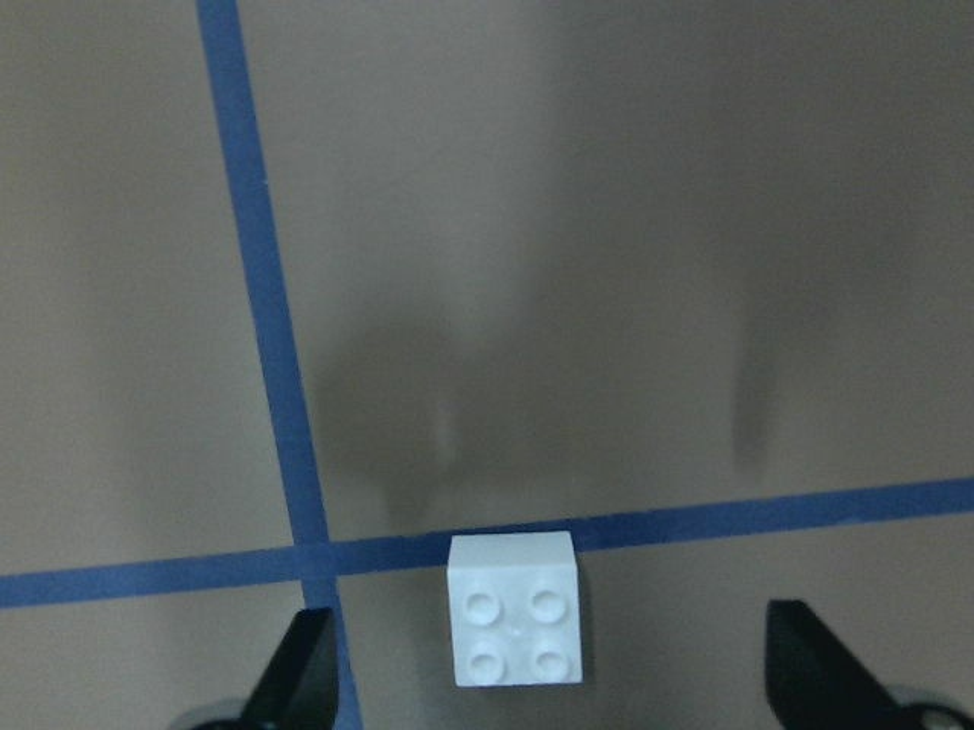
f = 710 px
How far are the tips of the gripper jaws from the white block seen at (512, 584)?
approximately 13 millimeters

